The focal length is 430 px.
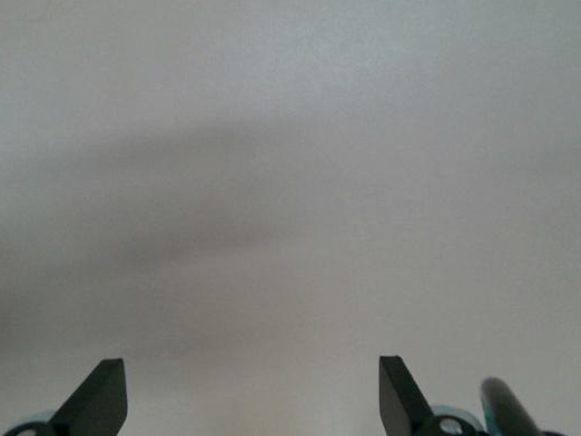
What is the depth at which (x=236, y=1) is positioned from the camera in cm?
44.1

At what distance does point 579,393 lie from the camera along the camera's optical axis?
0.60 metres

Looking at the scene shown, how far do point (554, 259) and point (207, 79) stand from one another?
0.47 metres

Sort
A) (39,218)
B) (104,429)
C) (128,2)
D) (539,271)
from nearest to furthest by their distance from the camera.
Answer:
1. (104,429)
2. (128,2)
3. (39,218)
4. (539,271)

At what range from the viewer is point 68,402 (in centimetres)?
12.0

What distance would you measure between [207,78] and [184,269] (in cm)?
22.9

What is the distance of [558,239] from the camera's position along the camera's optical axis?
21.06 inches

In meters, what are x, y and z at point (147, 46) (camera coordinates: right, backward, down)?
(-0.153, -0.450, -0.184)

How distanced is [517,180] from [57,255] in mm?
558

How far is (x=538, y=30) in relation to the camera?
18.16 inches

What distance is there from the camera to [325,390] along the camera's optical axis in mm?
587

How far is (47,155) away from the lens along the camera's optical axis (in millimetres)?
480

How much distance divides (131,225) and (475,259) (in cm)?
42.1

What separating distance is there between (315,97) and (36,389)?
52.7cm

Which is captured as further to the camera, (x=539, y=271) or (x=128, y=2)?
(x=539, y=271)

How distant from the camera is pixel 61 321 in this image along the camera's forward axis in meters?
0.54

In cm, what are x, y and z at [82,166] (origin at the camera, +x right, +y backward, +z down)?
(-23.8, -48.5, -5.9)

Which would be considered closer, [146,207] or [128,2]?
[128,2]

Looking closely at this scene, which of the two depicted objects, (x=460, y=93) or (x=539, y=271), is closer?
(x=460, y=93)

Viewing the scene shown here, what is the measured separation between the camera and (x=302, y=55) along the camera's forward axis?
1.506ft

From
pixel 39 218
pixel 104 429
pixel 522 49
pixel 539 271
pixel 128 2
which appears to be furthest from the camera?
pixel 539 271

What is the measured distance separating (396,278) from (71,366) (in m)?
0.44

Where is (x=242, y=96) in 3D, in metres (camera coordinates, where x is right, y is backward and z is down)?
(-0.053, -0.469, -0.134)
